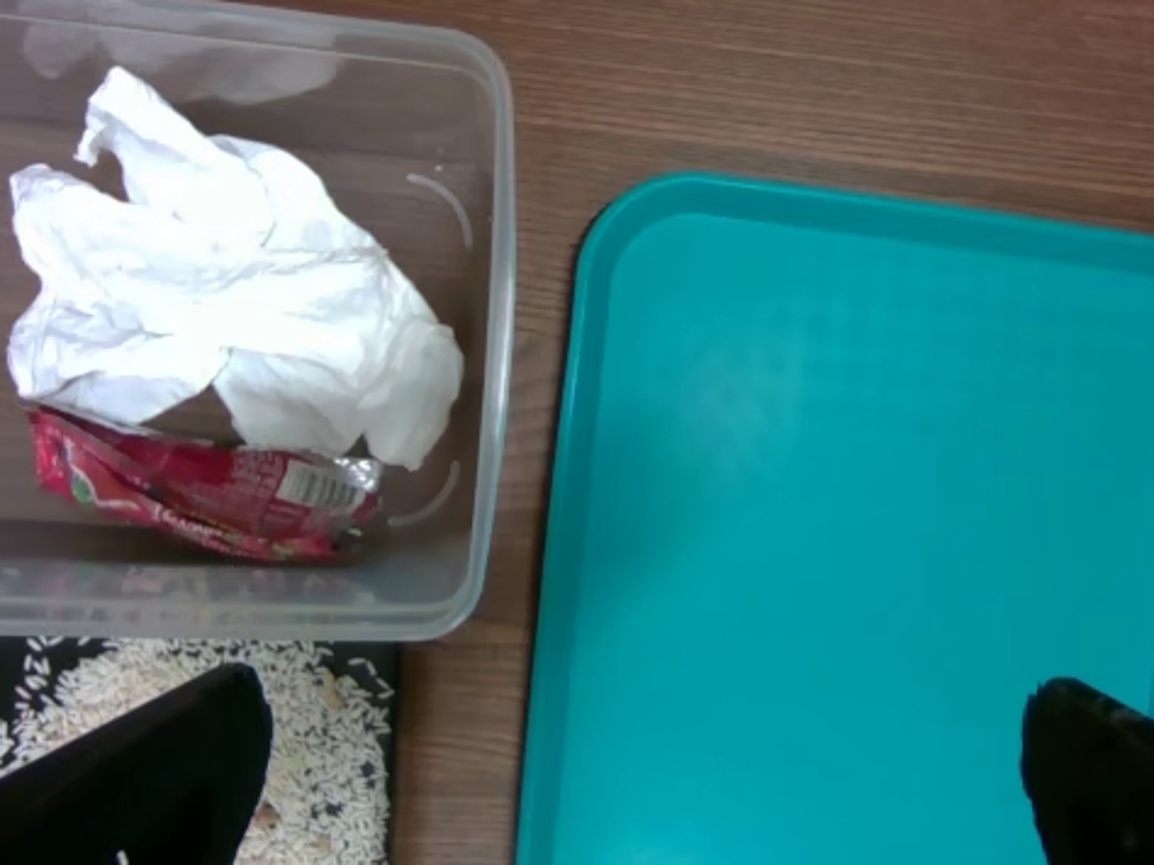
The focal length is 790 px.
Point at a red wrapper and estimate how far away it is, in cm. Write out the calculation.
Pixel: (261, 503)
Endpoints: (38, 463), (364, 521)
Size in the image = √((364 − 38)² + (521 − 463)²) = 331 px
Real size ≈ 12.2 cm
Depth = focal length × real size ÷ size in the image = 790 × 12.2 ÷ 331 = 29.1 cm
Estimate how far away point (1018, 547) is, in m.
0.361
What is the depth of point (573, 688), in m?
0.341
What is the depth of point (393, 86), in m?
0.261
